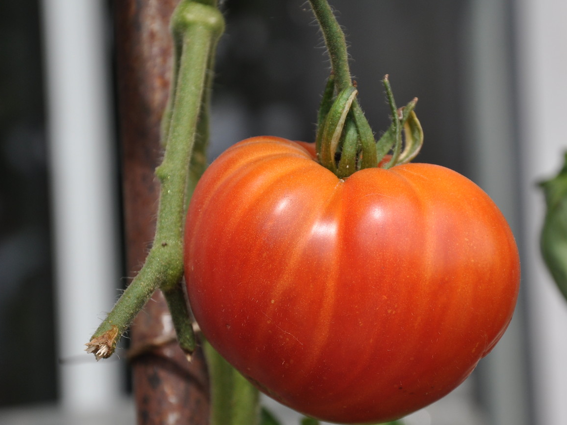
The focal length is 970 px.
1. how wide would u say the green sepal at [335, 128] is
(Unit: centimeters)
0.6
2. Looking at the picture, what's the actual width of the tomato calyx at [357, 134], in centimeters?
3.0
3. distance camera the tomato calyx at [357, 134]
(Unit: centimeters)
27.1
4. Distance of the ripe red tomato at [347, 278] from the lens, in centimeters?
24.8
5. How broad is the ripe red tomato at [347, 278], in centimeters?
8.6
